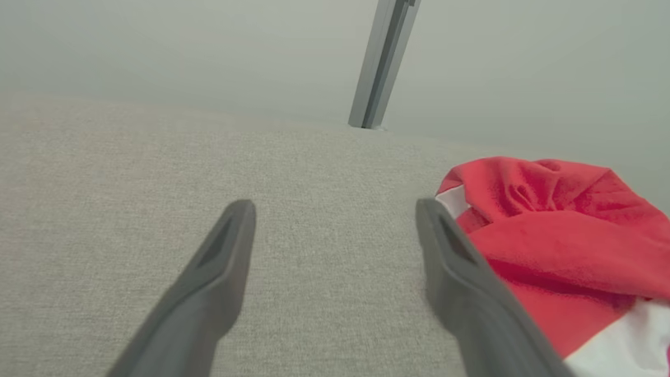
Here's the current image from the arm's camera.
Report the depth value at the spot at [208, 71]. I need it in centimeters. 66.7 cm
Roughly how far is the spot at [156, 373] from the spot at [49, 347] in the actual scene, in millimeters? 158 mm
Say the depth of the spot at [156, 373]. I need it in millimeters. 62 mm
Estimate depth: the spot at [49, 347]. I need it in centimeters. 17.8 cm
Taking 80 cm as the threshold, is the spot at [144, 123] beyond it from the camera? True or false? false
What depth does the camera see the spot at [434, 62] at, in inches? 28.6 in
